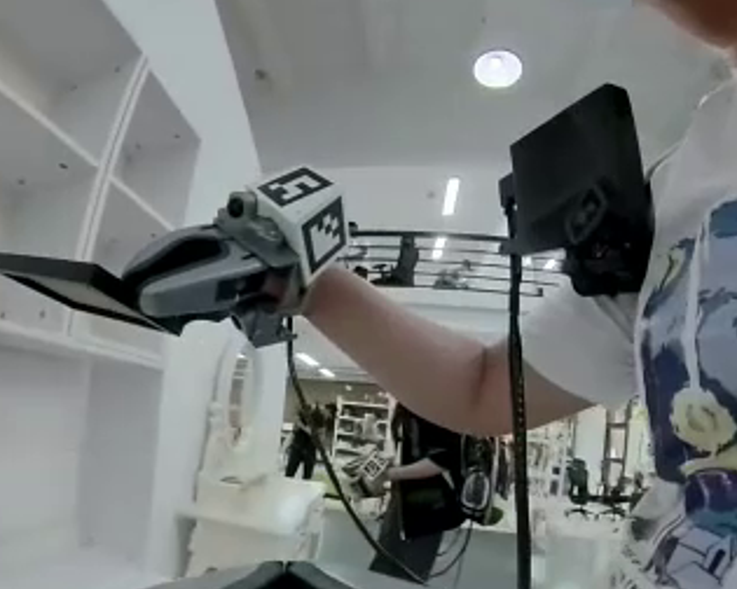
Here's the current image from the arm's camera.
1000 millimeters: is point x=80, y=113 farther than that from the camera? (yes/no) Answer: No
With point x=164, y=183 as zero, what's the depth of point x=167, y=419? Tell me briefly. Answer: 193 millimeters more distance.
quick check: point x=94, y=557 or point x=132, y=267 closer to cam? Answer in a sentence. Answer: Point x=132, y=267 is in front.
